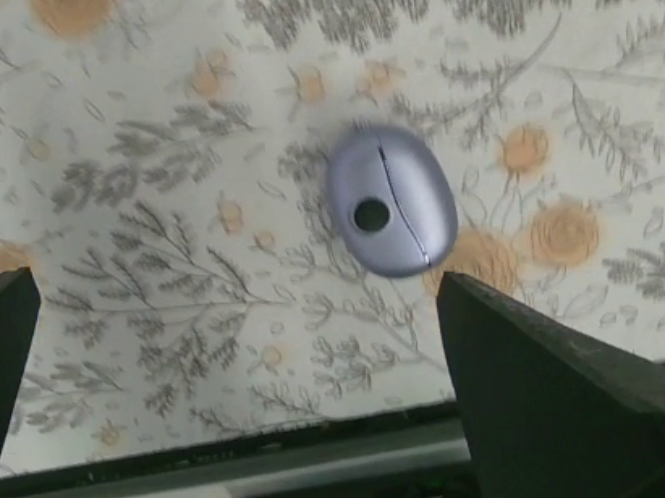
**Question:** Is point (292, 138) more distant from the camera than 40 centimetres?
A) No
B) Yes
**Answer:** A) No

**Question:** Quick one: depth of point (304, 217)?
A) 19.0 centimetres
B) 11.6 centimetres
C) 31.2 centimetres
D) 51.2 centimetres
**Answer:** C) 31.2 centimetres

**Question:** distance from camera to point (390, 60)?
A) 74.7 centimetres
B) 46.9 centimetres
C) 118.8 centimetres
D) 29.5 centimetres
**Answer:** D) 29.5 centimetres

